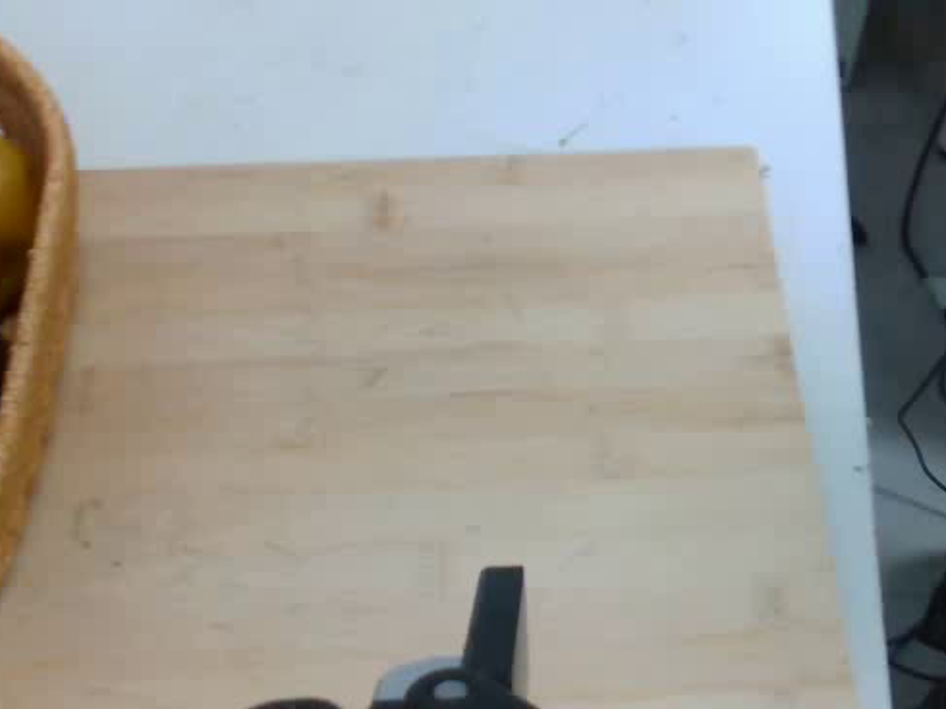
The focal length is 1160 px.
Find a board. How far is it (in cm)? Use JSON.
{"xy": [437, 387], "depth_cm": 52.1}
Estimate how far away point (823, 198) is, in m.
0.593
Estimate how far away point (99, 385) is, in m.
0.517
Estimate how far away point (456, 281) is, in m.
0.551
